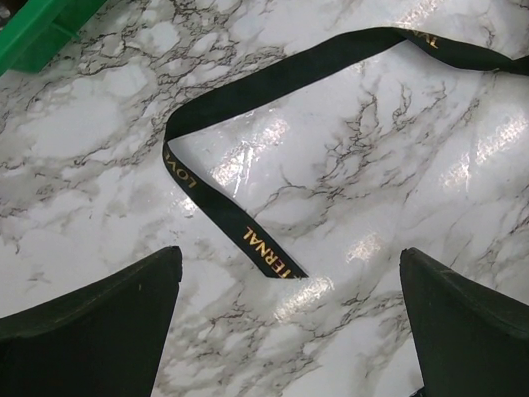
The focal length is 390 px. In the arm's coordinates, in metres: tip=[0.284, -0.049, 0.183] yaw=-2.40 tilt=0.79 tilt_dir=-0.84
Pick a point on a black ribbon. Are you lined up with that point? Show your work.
Black ribbon: pixel (321, 61)
Where the gripper would land if it went straight down: (296, 212)
Offset right in the picture: about 0.020 m
Offset up in the picture: about 0.117 m
Picture right, in the arm's axes = (cos(yaw), sin(yaw)) = (cos(-2.40), sin(-2.40)) = (-0.737, -0.675)
Picture up, in the arm's axes = (-sin(yaw), cos(yaw)) = (0.675, -0.737)
Move = offset right * picture right + offset up * picture up = 0.020 * (-0.737, -0.675) + 0.117 * (0.675, -0.737) = (0.064, -0.100) m
Target = tip + move = (0.284, -0.049) + (0.064, -0.100) = (0.348, -0.149) m
Length of the move = sqrt(0.064^2 + (-0.100)^2) = 0.119 m
Lined up (within 0.02 m)? 0.119 >= 0.02, so no
